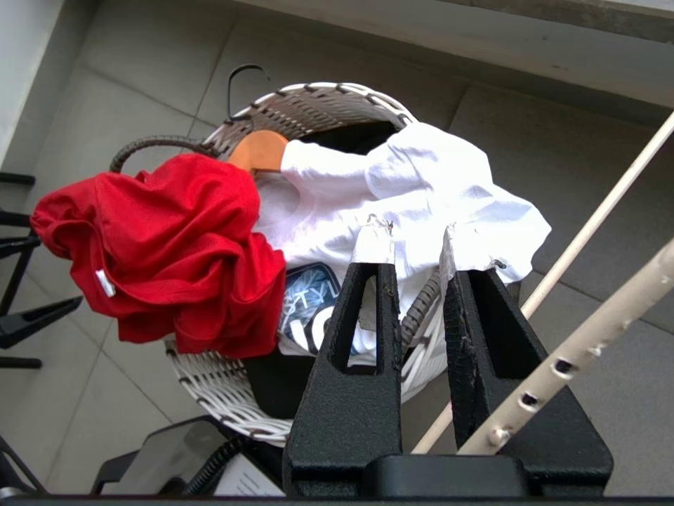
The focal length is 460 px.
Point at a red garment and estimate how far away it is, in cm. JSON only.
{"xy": [156, 227], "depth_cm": 38.9}
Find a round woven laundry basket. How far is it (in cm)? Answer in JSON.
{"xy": [309, 107], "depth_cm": 46.5}
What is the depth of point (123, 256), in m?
0.384
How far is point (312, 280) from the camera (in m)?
0.417
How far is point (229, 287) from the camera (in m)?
0.388
